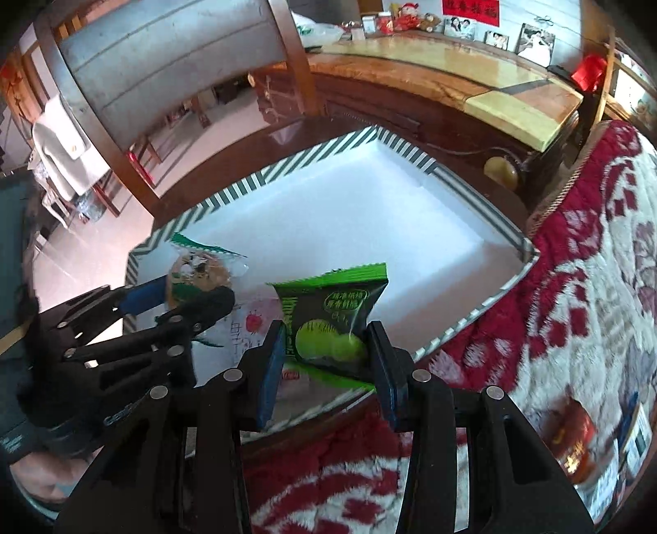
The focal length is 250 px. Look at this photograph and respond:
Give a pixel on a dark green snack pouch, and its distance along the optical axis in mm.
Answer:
(333,312), 114 mm

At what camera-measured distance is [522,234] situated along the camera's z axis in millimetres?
144

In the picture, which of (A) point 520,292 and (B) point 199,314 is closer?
(B) point 199,314

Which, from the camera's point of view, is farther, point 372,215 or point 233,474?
point 372,215

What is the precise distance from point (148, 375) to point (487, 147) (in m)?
0.56

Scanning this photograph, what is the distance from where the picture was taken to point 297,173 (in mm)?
263

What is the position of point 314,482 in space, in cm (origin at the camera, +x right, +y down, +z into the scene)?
(-0.7, 15.4, 13.5)

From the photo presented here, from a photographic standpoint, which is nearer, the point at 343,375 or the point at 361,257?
the point at 343,375

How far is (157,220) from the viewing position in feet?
1.04

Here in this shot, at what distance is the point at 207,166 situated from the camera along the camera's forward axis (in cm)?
35.8

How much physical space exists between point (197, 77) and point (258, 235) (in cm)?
28.3

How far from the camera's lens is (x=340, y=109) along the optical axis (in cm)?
69.4

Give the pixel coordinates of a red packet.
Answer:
(575,436)

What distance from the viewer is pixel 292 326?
0.12 m

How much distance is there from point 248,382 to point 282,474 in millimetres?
135

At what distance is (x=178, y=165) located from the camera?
1.33 meters

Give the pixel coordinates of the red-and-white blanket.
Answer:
(575, 288)

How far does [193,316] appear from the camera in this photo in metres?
0.12

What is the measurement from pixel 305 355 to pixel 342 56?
887 millimetres

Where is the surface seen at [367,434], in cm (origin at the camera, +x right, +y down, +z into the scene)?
(3.0, 11.6, 14.9)
